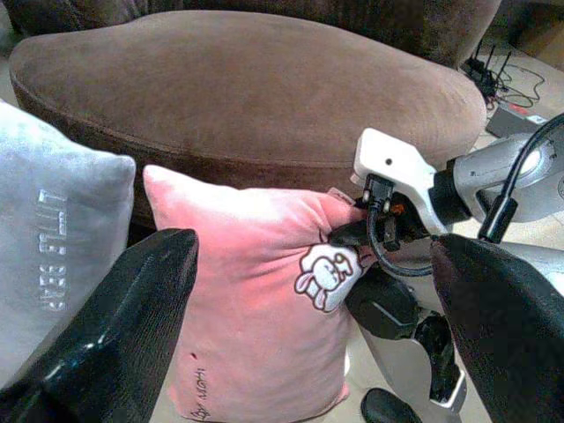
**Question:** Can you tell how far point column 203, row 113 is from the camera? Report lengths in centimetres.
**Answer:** 40.7 cm

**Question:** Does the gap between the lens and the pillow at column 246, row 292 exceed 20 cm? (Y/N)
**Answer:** Y

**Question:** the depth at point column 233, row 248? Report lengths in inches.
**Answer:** 13.9 in

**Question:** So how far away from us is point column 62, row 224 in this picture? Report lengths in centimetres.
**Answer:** 34.3 cm

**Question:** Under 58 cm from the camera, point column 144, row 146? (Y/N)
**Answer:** Y

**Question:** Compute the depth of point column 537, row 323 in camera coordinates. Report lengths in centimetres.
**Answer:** 6.3 cm

